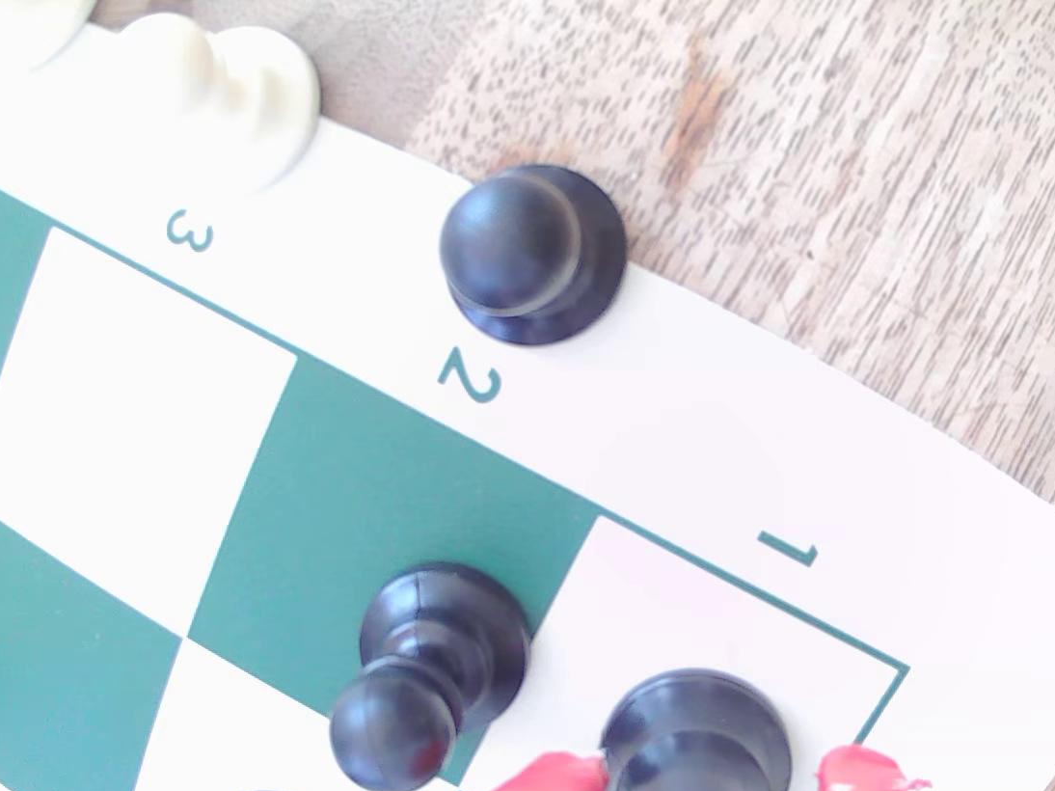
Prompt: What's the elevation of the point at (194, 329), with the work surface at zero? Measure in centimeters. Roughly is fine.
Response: 0 cm

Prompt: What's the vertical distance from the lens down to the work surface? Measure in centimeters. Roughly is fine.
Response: 12 cm

